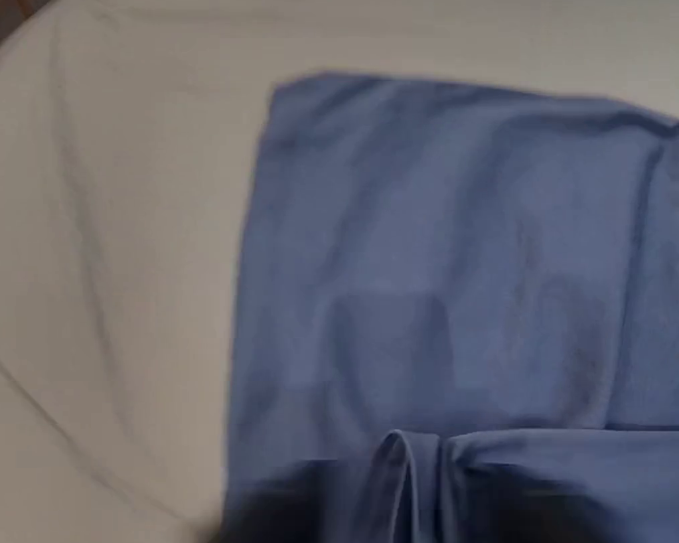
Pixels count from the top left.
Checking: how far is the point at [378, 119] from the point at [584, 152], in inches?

Around 4.8 in

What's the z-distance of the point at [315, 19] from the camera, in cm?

Around 26.7 cm

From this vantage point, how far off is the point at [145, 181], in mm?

Around 202 mm

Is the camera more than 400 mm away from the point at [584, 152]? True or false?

False

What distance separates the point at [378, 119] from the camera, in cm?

Around 20.8 cm

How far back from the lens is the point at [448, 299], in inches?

Around 6.4 in

